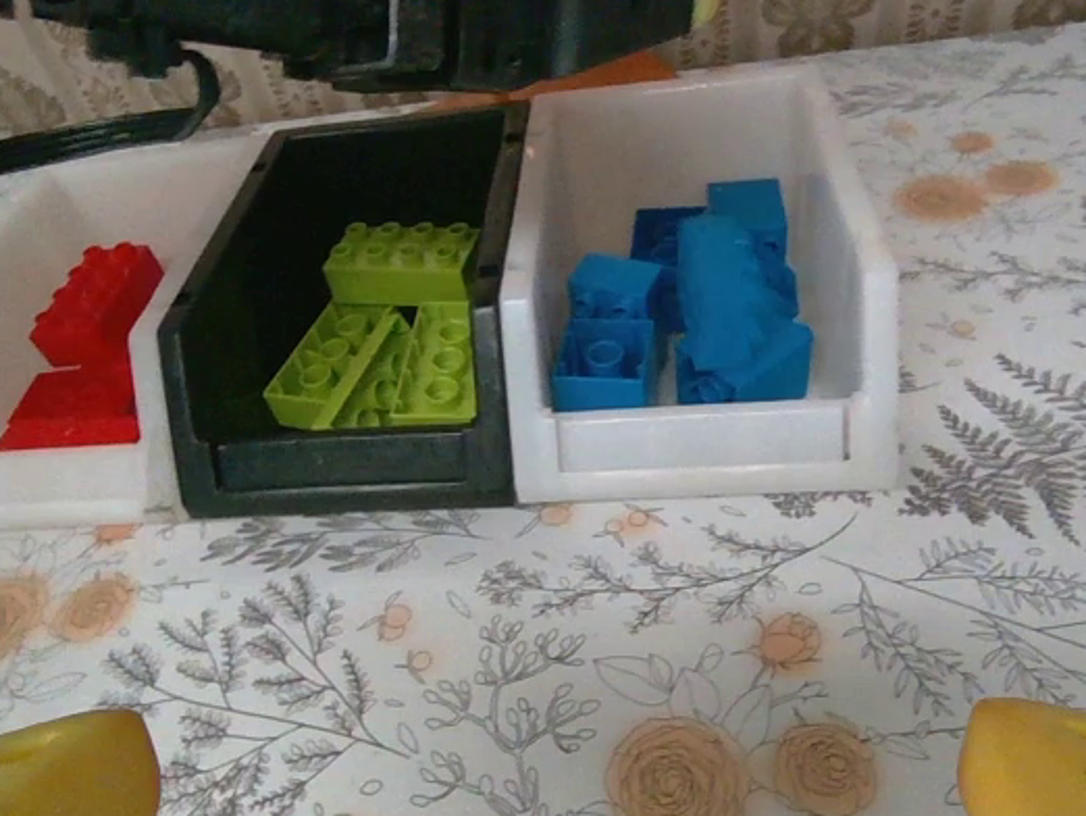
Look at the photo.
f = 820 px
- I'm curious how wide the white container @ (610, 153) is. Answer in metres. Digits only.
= 0.120
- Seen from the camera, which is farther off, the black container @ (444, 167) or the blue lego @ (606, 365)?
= black container
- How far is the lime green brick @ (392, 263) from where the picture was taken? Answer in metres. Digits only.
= 0.342
